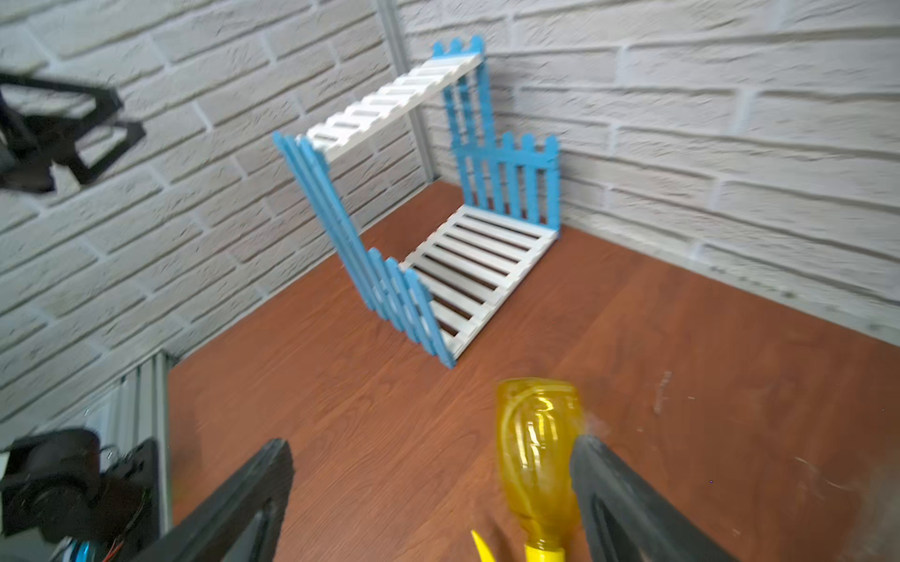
### How far must I translate sideways so my jaws align with the yellow bottle at column 536, row 452? I need it in inches. Use signs: + is right.
+3.5

### What's the camera depth reading for the yellow bottle at column 536, row 452? I need it in inches.
11.2

